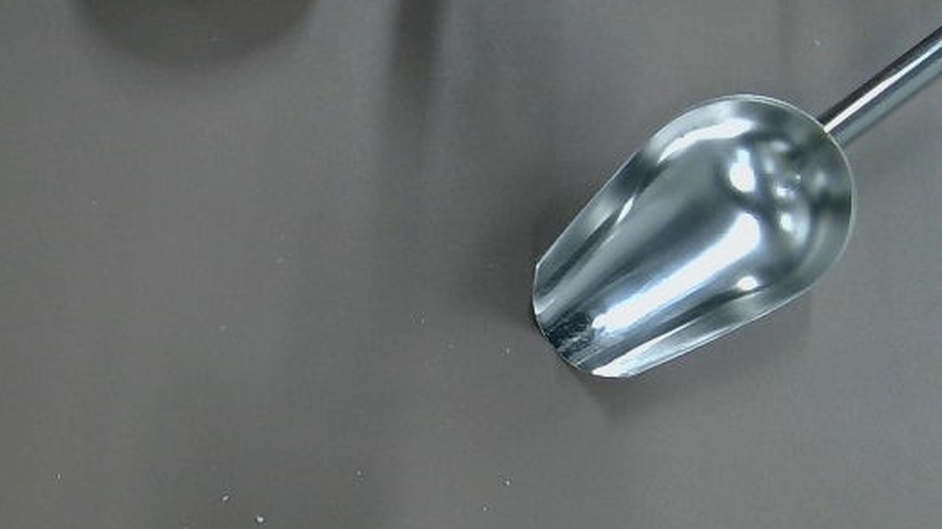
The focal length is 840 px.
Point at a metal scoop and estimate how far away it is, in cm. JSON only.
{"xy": [727, 214], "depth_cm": 38.6}
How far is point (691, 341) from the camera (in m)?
0.37
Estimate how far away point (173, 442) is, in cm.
40.6
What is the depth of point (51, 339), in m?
0.42
